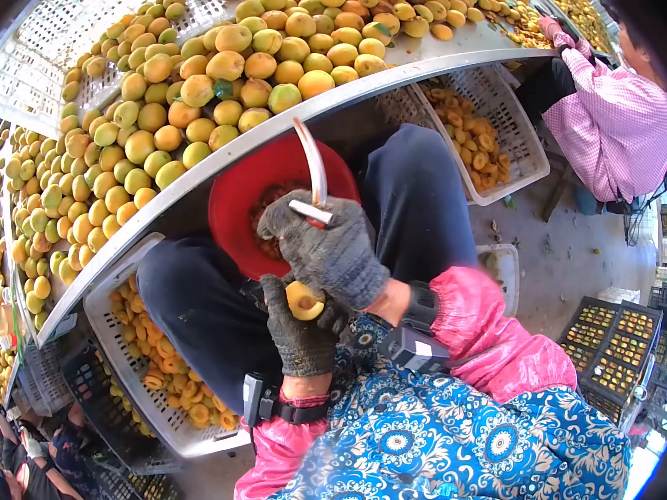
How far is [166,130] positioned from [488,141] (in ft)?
2.454

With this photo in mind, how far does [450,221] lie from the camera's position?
28.5 cm

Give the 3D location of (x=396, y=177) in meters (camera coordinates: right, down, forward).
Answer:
(0.076, -0.086, 0.291)

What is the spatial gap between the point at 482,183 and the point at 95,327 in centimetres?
114.8

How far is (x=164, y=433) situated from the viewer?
456 millimetres

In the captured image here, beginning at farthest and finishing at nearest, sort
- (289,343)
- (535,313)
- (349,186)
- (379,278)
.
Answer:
(535,313) → (349,186) → (289,343) → (379,278)

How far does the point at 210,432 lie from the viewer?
0.532 metres

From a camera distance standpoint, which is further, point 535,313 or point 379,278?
point 535,313

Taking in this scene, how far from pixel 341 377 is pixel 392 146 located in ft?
0.999

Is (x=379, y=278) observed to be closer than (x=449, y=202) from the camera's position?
Yes

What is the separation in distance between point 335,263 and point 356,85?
0.810ft

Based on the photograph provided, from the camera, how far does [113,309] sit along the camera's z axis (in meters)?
0.512

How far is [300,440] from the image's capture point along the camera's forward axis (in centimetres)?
24.2

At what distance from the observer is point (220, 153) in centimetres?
27.8

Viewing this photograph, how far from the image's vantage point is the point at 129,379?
0.461 m

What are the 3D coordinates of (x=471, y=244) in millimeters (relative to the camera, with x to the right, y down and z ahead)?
(181, -9, 303)

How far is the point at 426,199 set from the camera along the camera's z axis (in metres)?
0.278

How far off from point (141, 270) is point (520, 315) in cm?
110.2

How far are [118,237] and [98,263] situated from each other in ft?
0.201

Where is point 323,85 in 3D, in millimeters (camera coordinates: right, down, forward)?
(-10, -223, 296)

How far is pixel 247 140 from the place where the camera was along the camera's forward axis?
279 mm

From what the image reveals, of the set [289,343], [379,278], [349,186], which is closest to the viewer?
[379,278]
